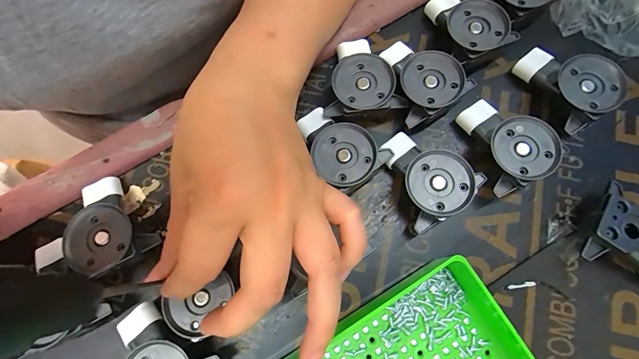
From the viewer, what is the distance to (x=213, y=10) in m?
0.207

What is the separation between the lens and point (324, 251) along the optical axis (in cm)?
14.2

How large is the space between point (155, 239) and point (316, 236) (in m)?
0.128

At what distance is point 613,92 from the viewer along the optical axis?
0.676ft

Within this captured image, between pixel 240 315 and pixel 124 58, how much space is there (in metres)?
0.168

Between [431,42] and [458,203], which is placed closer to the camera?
[458,203]

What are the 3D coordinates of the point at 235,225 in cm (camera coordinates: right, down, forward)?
(-3.5, 1.9, 13.1)

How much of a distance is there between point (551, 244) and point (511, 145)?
74mm

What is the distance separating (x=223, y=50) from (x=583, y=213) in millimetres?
257

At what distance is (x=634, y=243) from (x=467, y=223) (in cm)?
9.3

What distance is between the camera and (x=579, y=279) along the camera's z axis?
0.676 ft

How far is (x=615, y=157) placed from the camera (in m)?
0.225

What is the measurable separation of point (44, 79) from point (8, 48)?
2.1 cm

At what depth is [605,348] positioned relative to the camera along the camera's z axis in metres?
0.197

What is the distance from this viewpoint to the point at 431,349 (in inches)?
7.44

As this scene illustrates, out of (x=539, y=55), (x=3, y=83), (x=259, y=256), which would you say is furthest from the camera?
(x=539, y=55)

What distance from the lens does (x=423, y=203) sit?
196 millimetres

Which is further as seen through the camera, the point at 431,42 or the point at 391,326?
the point at 431,42

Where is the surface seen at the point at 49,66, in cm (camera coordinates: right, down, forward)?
(-14.8, -6.2, 17.6)

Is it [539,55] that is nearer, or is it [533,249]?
[533,249]

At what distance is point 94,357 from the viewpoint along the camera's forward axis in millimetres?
209

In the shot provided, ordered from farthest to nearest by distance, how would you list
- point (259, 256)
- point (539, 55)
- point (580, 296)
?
1. point (539, 55)
2. point (580, 296)
3. point (259, 256)

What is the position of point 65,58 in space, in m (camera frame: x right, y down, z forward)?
(-0.140, -0.066, 0.177)
